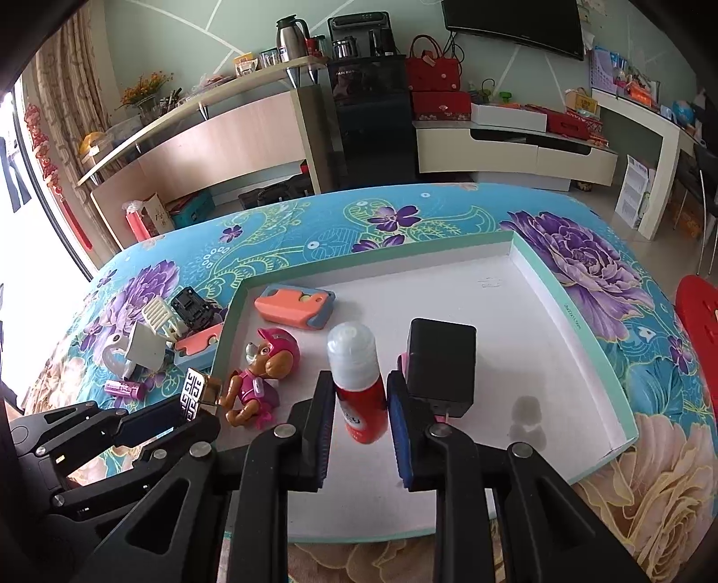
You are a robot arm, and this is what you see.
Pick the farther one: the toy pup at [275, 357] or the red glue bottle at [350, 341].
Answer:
I think the toy pup.
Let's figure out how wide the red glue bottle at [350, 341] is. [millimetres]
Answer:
Something like 18mm.
